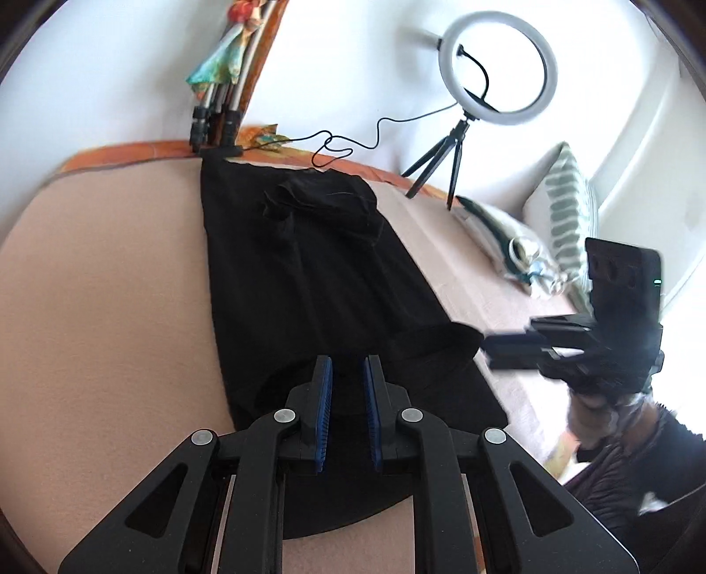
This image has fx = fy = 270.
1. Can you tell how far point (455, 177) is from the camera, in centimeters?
Around 51.6 cm
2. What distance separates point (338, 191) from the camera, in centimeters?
Around 37.5 cm
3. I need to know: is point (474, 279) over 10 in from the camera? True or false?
True
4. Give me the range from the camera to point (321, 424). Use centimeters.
Around 7.4 cm
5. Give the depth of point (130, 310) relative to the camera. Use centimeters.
Around 15.8 cm
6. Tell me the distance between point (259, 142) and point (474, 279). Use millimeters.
Around 422 mm
